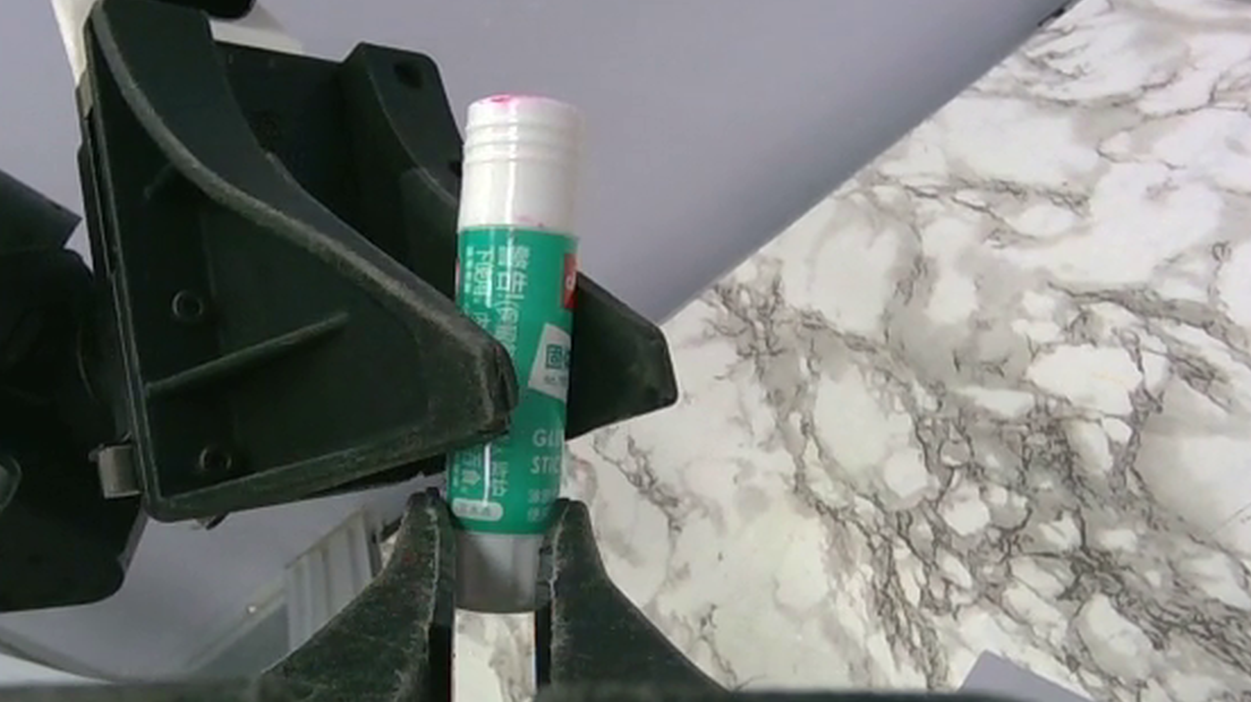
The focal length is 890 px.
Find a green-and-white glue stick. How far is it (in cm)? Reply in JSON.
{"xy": [524, 139], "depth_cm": 13.4}
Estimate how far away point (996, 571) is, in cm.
42.9
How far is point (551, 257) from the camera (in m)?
0.135
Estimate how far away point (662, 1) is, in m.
0.614
